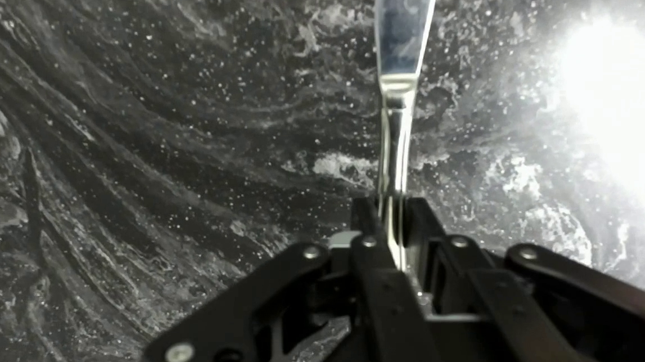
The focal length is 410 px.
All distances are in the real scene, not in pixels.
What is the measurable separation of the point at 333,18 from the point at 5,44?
161 mm

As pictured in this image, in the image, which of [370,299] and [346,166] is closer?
[370,299]

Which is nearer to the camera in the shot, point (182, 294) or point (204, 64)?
point (204, 64)

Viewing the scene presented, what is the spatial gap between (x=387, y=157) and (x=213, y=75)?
0.318ft

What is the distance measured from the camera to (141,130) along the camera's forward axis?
0.210 meters

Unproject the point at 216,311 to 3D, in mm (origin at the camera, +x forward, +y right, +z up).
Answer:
(95, -25, -30)

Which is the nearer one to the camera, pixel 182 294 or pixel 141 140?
pixel 141 140

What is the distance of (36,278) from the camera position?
0.763 ft

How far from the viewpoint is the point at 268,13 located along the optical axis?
19.4 cm

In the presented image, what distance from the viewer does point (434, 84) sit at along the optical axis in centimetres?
19.9

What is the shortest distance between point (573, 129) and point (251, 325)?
18.6 cm

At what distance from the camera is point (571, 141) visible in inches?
8.03

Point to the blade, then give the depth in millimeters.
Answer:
(402, 33), 148 millimeters

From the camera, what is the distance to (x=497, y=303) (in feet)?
0.303

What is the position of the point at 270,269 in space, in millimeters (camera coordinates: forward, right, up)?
(111, -14, -24)

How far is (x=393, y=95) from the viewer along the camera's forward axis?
15.7 centimetres

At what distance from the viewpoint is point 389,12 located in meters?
0.146

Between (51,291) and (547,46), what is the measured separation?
0.957 ft
